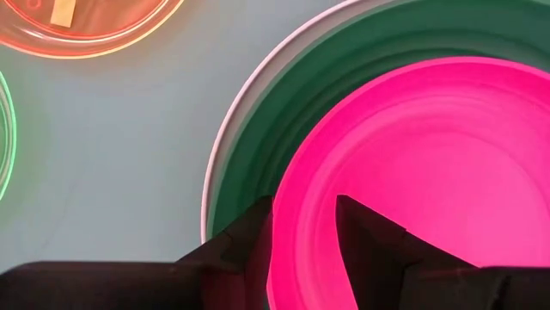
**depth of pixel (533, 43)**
13.4 centimeters.

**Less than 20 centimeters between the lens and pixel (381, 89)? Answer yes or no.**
Yes.

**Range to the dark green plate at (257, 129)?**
13.5 centimeters.

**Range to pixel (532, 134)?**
13.9 centimeters.

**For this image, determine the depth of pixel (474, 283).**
4.0 centimeters.

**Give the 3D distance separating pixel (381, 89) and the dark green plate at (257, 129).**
6.4 centimeters.

